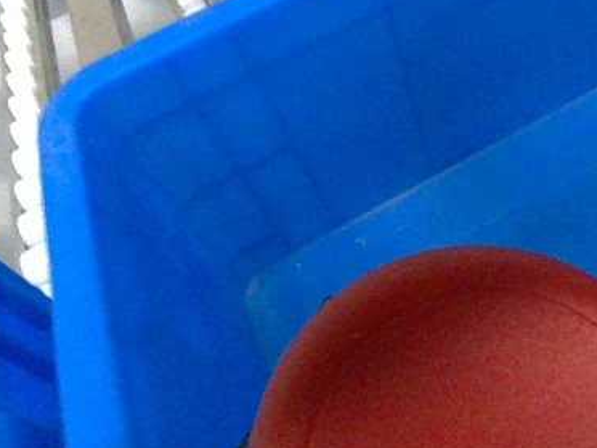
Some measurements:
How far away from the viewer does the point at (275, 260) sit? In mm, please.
369mm

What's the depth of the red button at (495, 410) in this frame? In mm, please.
63mm

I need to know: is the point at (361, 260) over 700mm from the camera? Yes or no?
no

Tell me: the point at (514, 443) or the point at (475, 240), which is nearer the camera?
the point at (514, 443)

